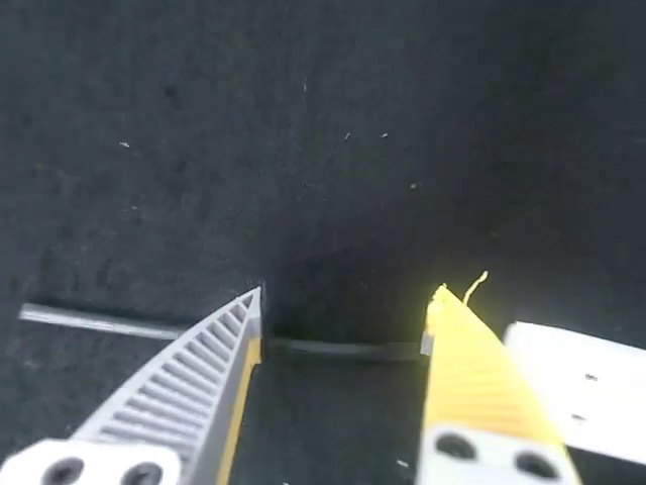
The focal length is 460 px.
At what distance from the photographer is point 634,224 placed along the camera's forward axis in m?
0.148

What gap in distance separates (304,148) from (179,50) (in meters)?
0.045

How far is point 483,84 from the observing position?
141mm

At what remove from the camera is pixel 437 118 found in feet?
0.460

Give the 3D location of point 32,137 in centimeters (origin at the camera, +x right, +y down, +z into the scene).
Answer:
(-7.8, -2.7, 12.9)

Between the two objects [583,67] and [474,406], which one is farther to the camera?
[583,67]

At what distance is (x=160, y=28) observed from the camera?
0.131 metres

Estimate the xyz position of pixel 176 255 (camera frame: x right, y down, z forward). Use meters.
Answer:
(-0.039, 0.005, 0.134)

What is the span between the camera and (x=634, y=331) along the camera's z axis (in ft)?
0.489

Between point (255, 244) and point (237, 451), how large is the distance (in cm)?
6.3

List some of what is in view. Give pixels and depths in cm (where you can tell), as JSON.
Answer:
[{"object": "block", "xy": [575, 389], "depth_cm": 13.1}, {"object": "black cord", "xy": [343, 350]}]

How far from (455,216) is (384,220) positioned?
23mm

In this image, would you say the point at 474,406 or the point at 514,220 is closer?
the point at 474,406

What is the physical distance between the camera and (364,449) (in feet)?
0.469

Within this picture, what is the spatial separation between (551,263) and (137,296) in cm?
12.7

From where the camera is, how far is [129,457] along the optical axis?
69mm

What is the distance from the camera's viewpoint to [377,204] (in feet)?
0.457
